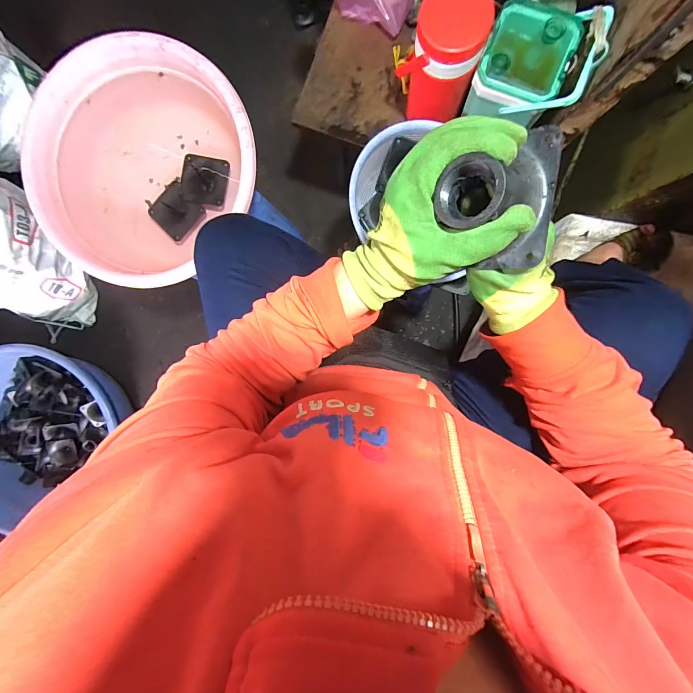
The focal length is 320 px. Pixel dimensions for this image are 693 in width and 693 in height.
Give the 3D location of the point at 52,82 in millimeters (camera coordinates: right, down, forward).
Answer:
(-535, -481, 585)

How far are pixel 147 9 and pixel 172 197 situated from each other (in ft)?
5.228

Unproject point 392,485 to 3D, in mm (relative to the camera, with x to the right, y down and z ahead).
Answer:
(27, 81, 188)

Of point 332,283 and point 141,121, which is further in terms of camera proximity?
point 141,121

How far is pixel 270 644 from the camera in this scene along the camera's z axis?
10.3cm

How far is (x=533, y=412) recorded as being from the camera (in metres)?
0.329

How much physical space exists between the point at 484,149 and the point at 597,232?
2.319 ft

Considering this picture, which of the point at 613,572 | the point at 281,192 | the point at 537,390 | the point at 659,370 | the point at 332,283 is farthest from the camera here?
the point at 281,192

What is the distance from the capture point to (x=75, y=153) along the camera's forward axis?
636 millimetres

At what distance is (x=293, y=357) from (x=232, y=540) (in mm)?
173

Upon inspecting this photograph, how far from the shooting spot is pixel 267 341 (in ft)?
0.934

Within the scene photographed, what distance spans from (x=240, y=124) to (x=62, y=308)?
999 mm

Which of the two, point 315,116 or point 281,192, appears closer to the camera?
point 315,116

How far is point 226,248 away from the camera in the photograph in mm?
455

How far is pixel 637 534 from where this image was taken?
0.231 m

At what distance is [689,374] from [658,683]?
0.393 m

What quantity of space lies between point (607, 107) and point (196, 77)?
669 mm

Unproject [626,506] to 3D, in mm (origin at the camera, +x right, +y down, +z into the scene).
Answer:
(219, 125, 251)

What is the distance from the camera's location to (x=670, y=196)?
0.606 meters

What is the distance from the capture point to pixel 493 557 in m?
0.164

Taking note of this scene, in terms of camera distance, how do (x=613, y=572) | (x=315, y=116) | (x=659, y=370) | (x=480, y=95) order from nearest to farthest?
(x=613, y=572) → (x=659, y=370) → (x=480, y=95) → (x=315, y=116)

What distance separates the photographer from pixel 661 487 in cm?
26.3

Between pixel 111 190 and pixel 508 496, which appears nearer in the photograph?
pixel 508 496
